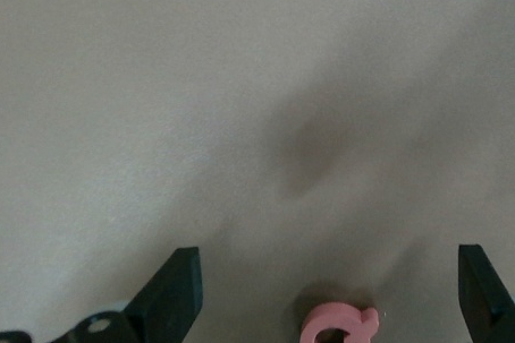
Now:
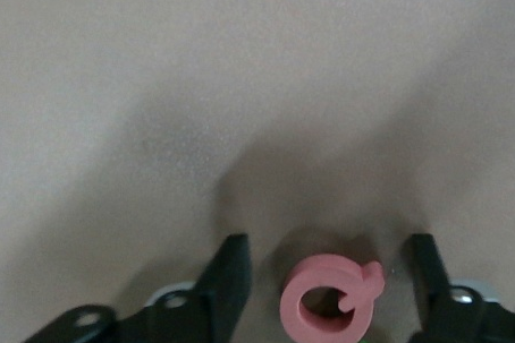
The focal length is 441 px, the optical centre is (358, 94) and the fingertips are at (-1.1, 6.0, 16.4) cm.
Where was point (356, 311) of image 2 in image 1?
out of view
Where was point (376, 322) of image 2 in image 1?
out of view
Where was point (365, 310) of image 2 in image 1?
out of view
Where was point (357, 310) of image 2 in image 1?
out of view
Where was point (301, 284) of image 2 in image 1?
[315, 326]
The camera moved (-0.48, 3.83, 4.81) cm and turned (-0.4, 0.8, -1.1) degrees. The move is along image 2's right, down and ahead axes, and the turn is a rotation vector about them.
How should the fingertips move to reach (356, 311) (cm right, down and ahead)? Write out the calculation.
Match in image 1: out of view, so can't triangulate
Estimated depth ≈ 15.1 cm
Right of the camera = (x - centre x) · depth / focal length = (356 - 358) · 15.1 / 441 = -0.1 cm
Down from the camera = (y - centre y) · depth / focal length = (311 - 94) · 15.1 / 441 = 7.4 cm
Offset = (right, down, depth) - fingertips = (-0.1, 7.4, 15.1) - (-1.1, 6.0, 16.4) = (1.0, 1.4, -1.3) cm
Between the fingers? maybe
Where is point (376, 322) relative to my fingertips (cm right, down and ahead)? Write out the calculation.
Match in image 1: out of view, so can't triangulate
Estimated depth ≈ 15.9 cm
Right of the camera = (x - centre x) · depth / focal length = (376 - 358) · 15.9 / 441 = 0.6 cm
Down from the camera = (y - centre y) · depth / focal length = (322 - 94) · 15.9 / 441 = 8.2 cm
Offset = (right, down, depth) - fingertips = (0.6, 8.2, 15.9) - (-1.1, 6.0, 16.4) = (1.7, 2.2, -0.5) cm
Between the fingers? no
